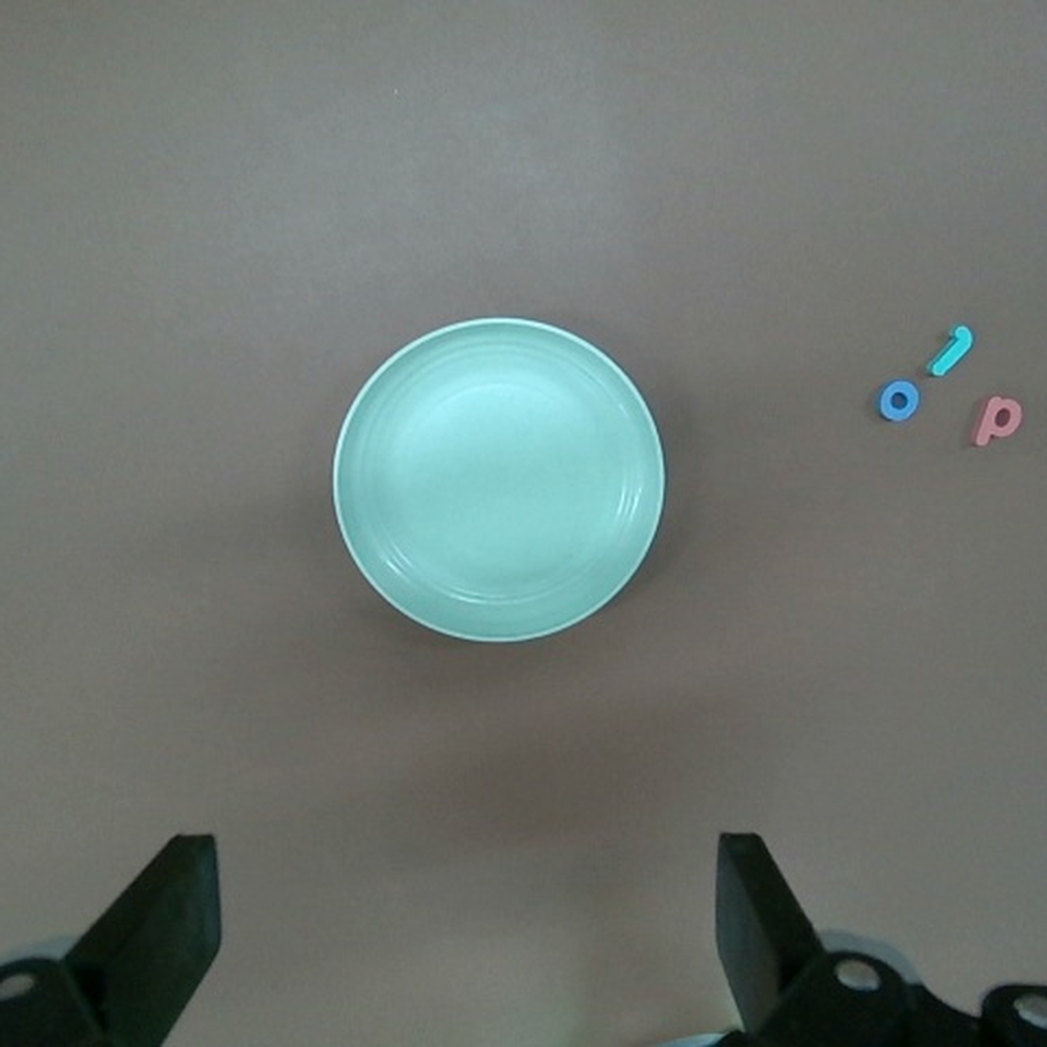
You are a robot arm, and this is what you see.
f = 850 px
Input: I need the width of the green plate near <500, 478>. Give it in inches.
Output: 7.8in.
